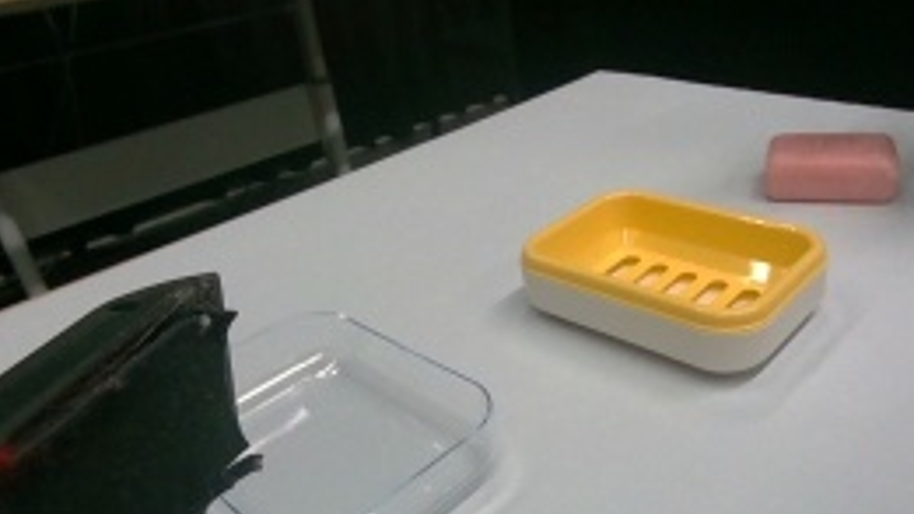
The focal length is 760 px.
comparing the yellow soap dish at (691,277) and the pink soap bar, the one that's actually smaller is the pink soap bar.
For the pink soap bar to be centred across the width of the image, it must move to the left.
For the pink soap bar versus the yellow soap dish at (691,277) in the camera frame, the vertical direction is up.
